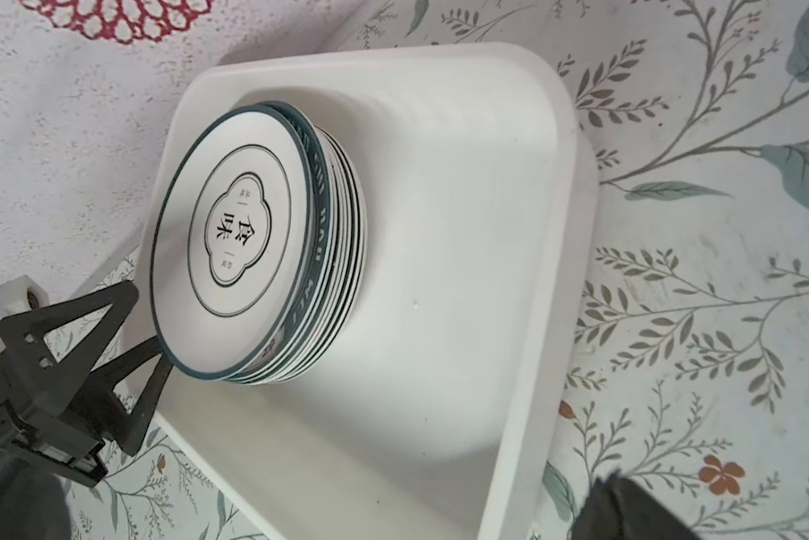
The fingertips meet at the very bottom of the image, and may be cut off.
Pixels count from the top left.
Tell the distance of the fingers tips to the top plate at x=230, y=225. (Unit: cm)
33.0 cm
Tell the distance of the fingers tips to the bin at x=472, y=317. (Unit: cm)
22.3 cm
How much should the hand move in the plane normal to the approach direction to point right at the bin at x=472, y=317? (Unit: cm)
7.5 cm to the right / 10.1 cm down
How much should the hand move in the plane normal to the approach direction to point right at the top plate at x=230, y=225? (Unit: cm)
8.3 cm to the left / 10.9 cm down
